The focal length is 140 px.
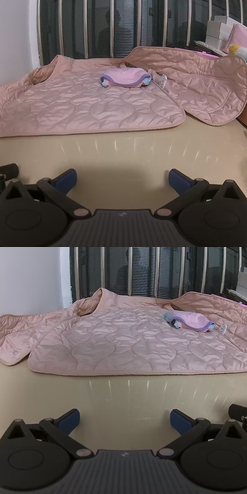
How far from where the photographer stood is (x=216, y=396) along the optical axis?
17.7 centimetres

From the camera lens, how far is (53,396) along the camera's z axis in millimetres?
182

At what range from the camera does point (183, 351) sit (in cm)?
27.0

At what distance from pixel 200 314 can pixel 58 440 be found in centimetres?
51.0

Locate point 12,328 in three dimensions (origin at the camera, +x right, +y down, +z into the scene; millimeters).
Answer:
(-369, -143, 353)

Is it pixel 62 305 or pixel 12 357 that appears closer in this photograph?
pixel 12 357

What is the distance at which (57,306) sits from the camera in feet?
2.24

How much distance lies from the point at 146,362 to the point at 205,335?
9.68 inches

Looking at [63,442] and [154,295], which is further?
[154,295]

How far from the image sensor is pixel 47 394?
0.18 m

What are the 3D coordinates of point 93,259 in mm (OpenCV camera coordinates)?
(-157, -584, 572)

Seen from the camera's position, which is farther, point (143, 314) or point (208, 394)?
point (143, 314)

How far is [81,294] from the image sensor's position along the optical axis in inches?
26.17

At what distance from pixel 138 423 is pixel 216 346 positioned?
0.977 ft

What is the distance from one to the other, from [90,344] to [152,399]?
0.17 metres

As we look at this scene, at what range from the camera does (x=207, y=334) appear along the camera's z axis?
1.183 feet

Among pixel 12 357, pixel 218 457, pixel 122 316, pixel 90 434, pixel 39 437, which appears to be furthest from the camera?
pixel 122 316

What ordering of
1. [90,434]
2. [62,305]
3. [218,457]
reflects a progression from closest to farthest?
[218,457] → [90,434] → [62,305]

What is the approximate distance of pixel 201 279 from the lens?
1.893 feet

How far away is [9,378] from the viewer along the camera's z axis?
0.708 ft

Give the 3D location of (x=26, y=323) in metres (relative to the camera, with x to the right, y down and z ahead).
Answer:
(-0.348, -0.171, 0.407)

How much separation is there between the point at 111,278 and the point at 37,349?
58.0 cm

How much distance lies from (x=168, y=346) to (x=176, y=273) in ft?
1.93
